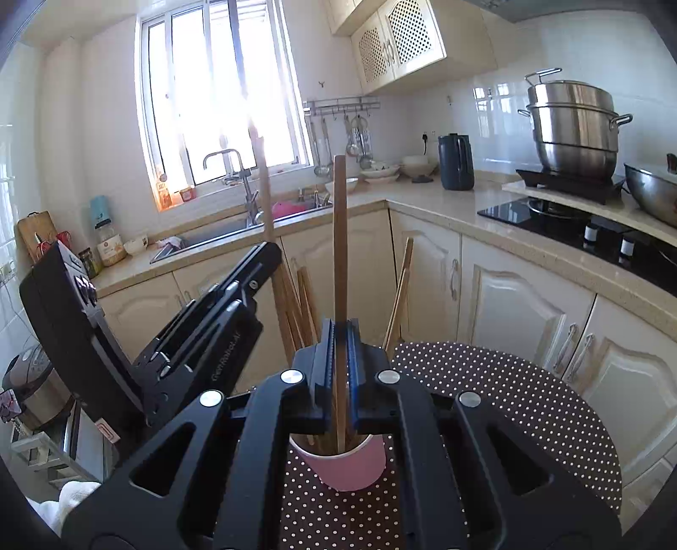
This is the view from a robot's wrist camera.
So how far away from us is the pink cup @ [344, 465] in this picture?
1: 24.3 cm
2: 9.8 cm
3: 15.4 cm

3

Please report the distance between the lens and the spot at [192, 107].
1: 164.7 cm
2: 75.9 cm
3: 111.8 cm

3

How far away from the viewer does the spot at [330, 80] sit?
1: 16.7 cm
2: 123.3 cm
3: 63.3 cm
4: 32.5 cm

2

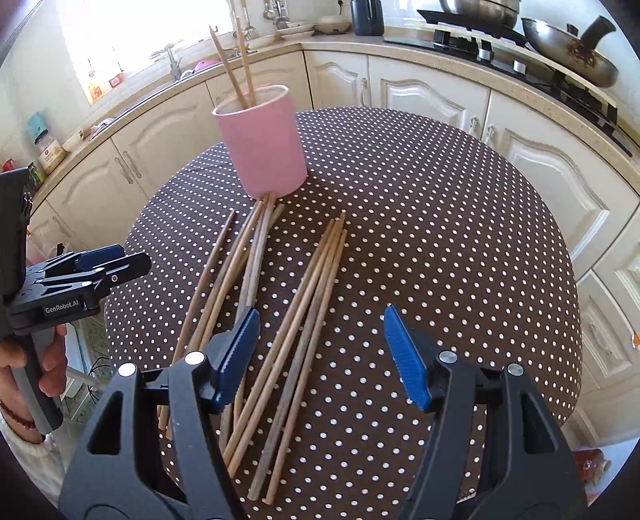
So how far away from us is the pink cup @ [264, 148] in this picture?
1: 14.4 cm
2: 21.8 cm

2

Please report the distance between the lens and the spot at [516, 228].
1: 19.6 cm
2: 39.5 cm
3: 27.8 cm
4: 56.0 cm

1

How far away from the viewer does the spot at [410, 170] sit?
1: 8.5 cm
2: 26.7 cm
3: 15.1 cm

2

